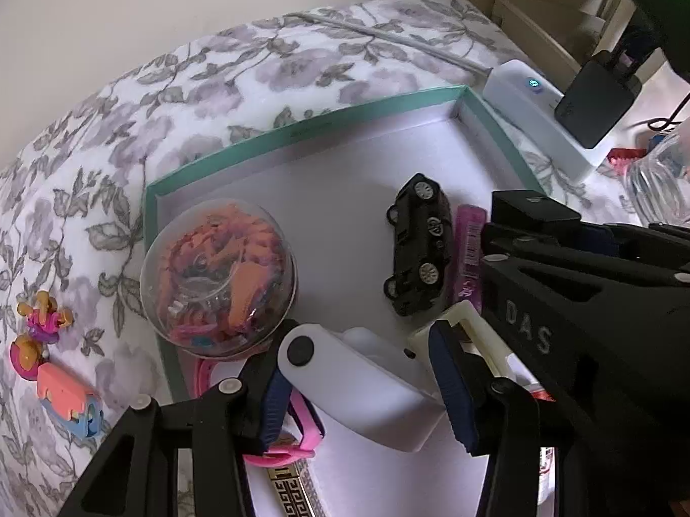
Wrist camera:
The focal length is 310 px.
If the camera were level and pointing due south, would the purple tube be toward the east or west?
west
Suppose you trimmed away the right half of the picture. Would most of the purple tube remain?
no
